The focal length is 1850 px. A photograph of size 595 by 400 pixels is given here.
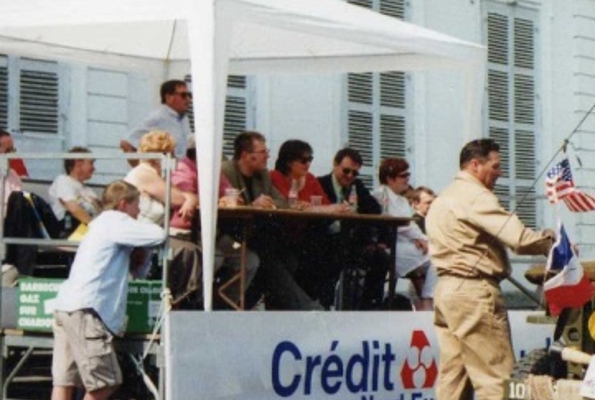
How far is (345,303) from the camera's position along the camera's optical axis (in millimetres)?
14532

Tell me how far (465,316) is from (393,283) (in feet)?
12.2

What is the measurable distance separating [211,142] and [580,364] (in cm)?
301

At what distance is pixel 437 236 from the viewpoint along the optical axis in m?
11.3

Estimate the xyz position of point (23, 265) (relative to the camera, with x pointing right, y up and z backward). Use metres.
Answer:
(-1.97, -0.48, -13.52)

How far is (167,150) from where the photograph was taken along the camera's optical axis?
42.6 ft

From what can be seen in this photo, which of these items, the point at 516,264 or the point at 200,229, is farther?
the point at 516,264

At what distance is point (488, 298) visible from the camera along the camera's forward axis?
36.8ft

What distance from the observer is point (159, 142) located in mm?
13014

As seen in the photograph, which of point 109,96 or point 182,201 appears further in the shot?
point 109,96

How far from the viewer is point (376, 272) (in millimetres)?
14819

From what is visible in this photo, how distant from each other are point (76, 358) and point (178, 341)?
645 mm

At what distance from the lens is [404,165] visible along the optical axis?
16913mm

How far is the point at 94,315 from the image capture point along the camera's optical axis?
451 inches

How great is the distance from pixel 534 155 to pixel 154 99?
30.3 feet

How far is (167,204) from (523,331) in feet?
13.9

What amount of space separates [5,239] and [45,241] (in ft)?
1.39

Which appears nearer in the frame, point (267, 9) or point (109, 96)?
point (267, 9)

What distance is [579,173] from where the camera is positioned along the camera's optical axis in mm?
26276

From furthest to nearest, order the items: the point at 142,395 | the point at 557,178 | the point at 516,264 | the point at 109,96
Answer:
the point at 516,264 > the point at 109,96 > the point at 142,395 > the point at 557,178

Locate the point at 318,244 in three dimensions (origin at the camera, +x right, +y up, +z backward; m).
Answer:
(0.16, -0.34, -14.06)

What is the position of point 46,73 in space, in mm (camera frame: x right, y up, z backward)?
(-2526, 1283, -18914)

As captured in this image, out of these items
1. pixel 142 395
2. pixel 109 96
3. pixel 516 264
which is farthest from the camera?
pixel 516 264
